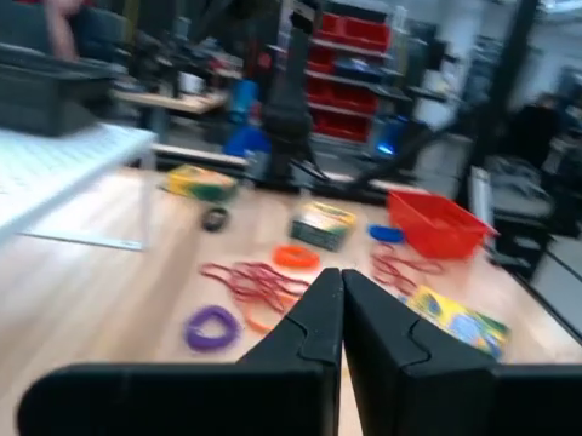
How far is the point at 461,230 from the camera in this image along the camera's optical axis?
21.96 inches

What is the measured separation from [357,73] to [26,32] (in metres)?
2.591

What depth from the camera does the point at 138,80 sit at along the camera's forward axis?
2052mm

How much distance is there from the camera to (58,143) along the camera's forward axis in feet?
1.086

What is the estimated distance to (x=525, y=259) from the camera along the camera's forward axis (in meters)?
0.778

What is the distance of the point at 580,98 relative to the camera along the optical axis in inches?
163.62

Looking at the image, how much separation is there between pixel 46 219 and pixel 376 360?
52.7cm

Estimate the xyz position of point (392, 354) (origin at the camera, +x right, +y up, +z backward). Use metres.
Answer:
(0.016, -0.022, -0.061)

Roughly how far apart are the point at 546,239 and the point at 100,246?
802 mm

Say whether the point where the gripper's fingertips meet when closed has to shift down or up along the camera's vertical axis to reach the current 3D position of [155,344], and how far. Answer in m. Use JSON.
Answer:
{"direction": "down", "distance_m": 0.086}

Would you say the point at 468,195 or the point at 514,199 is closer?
the point at 468,195

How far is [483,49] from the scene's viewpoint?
4.047 m

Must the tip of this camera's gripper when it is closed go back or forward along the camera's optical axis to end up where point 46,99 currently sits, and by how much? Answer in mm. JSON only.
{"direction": "forward", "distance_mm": 216}

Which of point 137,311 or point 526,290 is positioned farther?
point 526,290

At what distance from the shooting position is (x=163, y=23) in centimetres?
337.0

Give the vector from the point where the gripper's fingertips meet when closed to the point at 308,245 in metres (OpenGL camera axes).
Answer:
(0.011, -0.018, -0.441)

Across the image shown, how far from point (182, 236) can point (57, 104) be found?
0.224m

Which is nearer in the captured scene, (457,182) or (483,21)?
(457,182)

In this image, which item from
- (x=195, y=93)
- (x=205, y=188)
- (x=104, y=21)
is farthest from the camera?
(x=104, y=21)

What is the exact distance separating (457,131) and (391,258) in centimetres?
30.9

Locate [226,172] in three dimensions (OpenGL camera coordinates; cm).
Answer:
(-12.0, 8.4, -73.7)

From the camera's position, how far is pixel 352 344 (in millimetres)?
88

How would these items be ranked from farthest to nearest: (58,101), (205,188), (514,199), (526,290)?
(514,199) → (205,188) → (526,290) → (58,101)

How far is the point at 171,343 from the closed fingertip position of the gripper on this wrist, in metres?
0.267

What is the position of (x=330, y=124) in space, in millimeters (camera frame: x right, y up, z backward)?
(391, 923, -3856)

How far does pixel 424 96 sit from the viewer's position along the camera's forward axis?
3641 mm

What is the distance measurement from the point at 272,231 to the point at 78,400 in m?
0.532
